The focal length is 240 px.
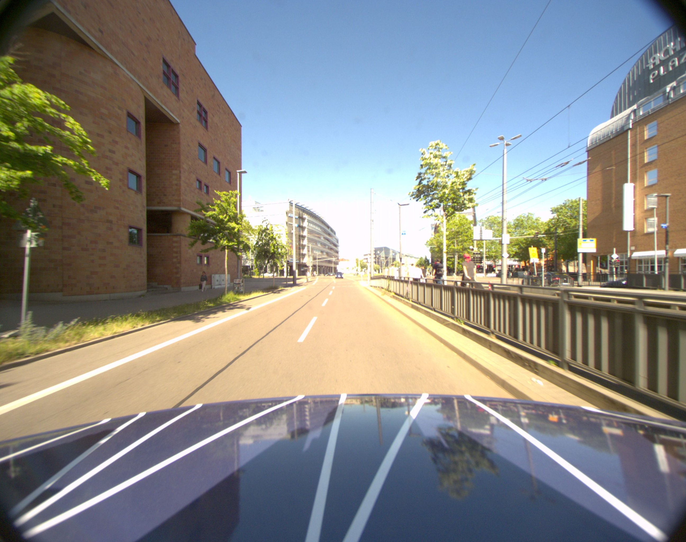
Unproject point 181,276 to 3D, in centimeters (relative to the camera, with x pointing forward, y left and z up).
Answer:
(1864, 1257, -19)

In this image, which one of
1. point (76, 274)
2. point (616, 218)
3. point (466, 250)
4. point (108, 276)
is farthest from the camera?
point (466, 250)

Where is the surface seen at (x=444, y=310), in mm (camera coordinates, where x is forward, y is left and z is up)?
(6233, -2589, -942)

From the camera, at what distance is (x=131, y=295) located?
14.1m

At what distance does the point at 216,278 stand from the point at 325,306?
16.0 m

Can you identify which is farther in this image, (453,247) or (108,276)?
(453,247)

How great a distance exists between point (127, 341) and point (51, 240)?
10143 millimetres

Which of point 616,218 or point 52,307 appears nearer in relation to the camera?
point 52,307

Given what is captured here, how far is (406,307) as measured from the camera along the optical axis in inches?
380

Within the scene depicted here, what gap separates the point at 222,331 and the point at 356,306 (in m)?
6.16

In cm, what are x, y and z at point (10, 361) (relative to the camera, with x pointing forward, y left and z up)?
(464, 642, -169)

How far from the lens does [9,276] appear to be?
431 inches

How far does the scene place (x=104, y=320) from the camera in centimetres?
851

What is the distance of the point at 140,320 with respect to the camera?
8421 millimetres

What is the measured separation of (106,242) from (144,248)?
2.46 meters

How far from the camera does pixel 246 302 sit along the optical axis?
1469cm

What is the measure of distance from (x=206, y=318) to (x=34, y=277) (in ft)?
30.5

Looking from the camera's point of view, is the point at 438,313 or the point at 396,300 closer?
the point at 438,313

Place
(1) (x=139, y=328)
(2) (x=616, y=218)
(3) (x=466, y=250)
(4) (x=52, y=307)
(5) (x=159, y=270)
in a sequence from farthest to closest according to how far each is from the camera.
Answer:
1. (3) (x=466, y=250)
2. (2) (x=616, y=218)
3. (5) (x=159, y=270)
4. (4) (x=52, y=307)
5. (1) (x=139, y=328)

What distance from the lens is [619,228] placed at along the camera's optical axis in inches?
1233

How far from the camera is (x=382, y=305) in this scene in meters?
11.5

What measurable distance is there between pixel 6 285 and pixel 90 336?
10127 mm

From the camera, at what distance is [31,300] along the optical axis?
1117cm
